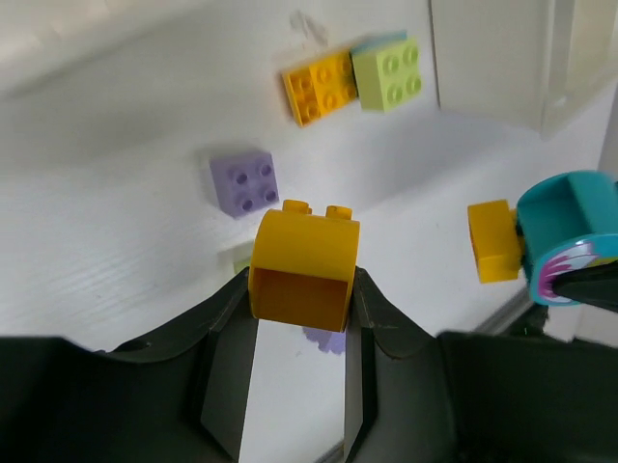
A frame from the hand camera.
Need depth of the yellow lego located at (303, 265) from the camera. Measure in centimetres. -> 11.5 centimetres
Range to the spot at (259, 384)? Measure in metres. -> 0.300 metres
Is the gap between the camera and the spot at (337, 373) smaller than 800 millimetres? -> yes
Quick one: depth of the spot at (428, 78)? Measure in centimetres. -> 30.6 centimetres
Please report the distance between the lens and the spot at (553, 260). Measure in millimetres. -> 149 millimetres
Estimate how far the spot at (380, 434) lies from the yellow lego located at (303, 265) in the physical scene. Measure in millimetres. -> 60 millimetres
